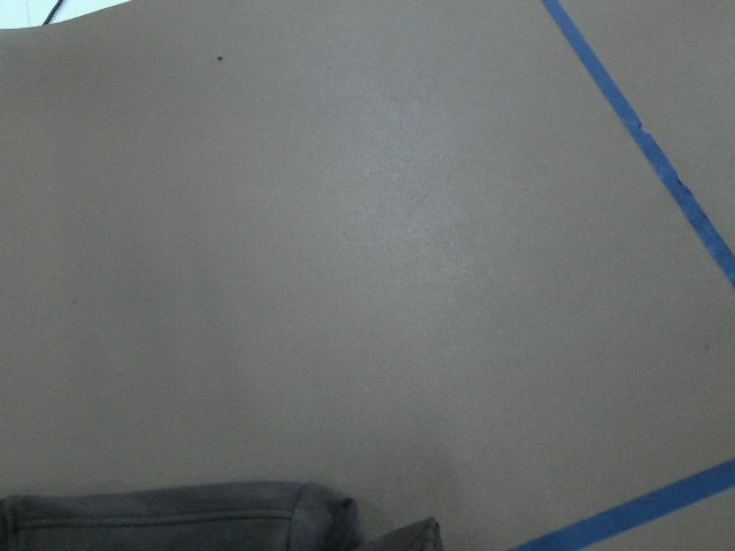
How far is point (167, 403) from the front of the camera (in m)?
0.26

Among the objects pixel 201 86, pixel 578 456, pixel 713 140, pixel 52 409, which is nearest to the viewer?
pixel 578 456

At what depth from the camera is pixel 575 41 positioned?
13.14 inches

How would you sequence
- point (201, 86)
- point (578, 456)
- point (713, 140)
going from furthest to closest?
point (201, 86), point (713, 140), point (578, 456)

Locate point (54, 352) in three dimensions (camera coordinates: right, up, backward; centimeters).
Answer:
(-16.3, -4.1, -27.5)

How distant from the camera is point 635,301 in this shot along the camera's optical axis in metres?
0.27

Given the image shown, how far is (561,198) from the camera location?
0.956 feet

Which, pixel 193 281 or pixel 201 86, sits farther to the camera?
pixel 201 86

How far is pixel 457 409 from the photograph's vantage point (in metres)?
0.25

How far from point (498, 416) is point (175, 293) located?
0.581 feet

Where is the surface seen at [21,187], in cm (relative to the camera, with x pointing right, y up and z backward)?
(-20.8, 5.2, -31.7)

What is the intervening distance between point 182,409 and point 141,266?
8.4cm

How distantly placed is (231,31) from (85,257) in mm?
177

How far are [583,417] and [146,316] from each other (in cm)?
22.4

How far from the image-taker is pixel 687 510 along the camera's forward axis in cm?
22.8

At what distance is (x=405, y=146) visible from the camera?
31.1 centimetres

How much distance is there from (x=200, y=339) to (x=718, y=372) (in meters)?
0.25

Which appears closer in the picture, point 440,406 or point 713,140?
point 440,406

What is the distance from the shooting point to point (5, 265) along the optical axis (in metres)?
0.30

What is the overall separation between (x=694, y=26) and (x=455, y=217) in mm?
206

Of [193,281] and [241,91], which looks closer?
[193,281]

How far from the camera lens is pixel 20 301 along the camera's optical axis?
288mm

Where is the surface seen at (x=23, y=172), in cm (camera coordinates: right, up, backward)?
(-20.9, 6.1, -32.1)
